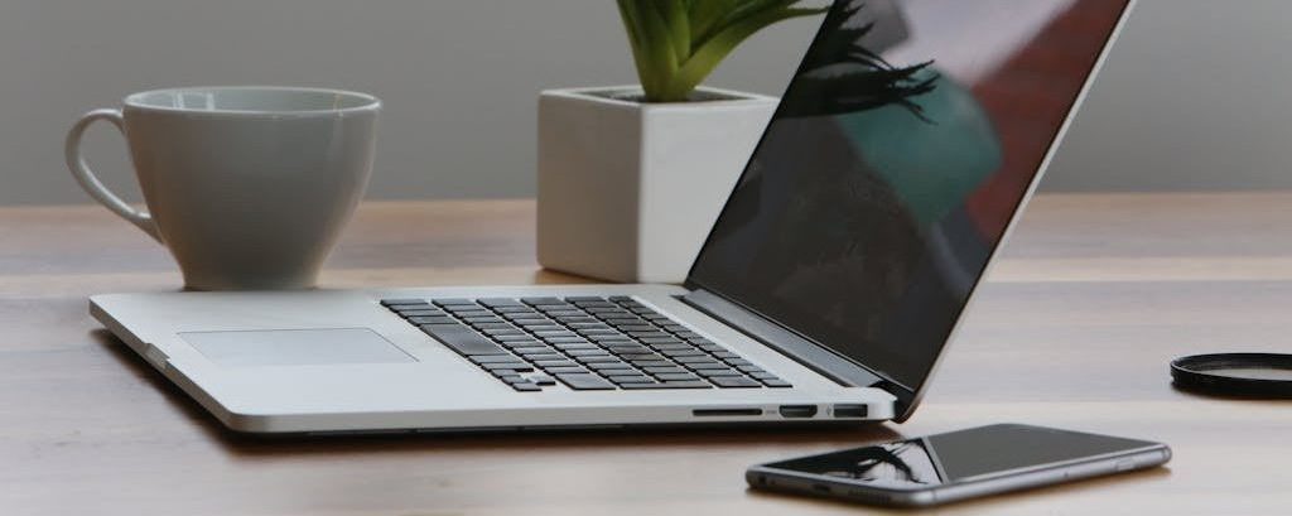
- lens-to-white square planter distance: 124 cm
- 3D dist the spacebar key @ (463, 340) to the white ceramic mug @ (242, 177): 18 cm
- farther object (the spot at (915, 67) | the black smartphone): the spot at (915, 67)
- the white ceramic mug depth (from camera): 118 cm
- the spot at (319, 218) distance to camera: 120 cm
